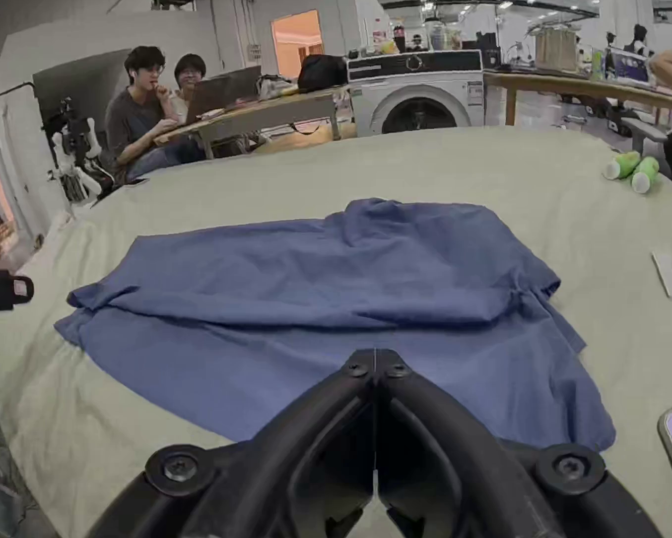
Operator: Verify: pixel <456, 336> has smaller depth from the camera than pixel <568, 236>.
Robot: yes
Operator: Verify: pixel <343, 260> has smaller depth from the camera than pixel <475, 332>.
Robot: no
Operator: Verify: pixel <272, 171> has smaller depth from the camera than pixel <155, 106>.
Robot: yes
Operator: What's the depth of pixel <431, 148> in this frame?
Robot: 65.6 cm
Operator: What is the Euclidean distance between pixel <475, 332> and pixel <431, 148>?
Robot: 58.5 cm
